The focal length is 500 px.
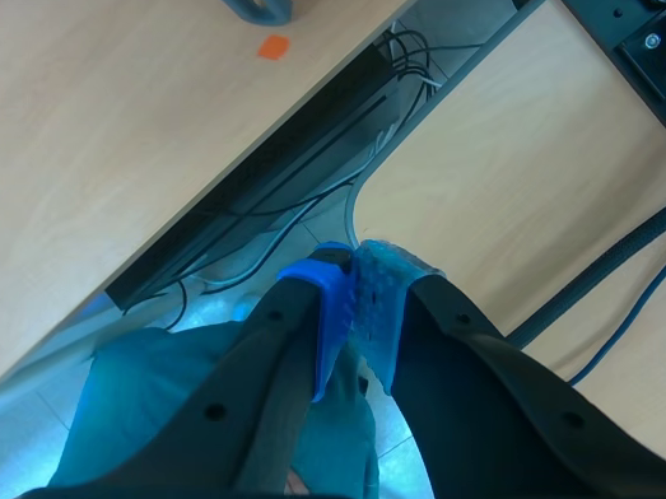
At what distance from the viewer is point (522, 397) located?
7.3 cm

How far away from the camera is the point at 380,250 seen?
0.125 m

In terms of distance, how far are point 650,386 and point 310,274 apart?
1.350 ft

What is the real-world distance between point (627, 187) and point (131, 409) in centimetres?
66.4

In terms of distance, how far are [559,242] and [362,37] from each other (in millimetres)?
229

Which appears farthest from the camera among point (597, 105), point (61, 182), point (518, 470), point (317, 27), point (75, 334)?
point (75, 334)

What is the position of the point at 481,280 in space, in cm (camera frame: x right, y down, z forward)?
(12.0, 2.5, 41.1)

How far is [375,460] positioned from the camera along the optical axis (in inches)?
28.91

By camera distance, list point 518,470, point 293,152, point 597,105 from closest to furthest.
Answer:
1. point 518,470
2. point 597,105
3. point 293,152

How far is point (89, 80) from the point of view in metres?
0.450

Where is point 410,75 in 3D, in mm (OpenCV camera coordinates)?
(143, -323, 935)

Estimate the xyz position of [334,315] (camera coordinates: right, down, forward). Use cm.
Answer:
(0.0, 1.5, 11.4)

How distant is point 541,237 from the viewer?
401 millimetres

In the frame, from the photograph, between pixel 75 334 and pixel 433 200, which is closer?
pixel 433 200

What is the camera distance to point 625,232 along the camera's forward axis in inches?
15.42

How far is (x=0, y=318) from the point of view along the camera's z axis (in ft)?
1.637

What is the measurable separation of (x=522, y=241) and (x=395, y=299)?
0.323m

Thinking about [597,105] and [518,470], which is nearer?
[518,470]

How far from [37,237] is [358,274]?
0.461 m

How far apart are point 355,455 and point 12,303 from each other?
469mm

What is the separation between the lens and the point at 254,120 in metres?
0.436

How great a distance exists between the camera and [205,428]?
66 millimetres
